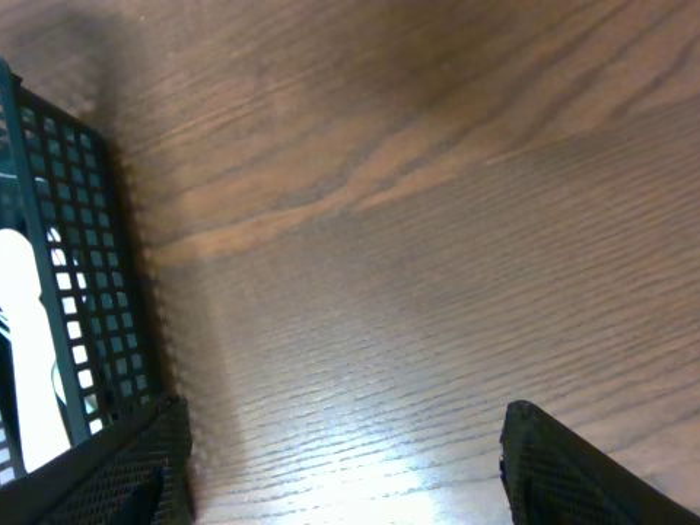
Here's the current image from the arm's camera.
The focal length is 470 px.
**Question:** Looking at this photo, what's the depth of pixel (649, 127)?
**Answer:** 9.7 inches

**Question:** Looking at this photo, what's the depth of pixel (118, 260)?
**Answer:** 11.0 inches

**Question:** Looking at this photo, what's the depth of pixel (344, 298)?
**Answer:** 10.8 inches

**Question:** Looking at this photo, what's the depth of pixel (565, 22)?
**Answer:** 10.0 inches

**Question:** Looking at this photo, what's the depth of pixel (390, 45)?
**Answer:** 10.6 inches

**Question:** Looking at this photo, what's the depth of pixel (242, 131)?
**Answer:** 11.2 inches

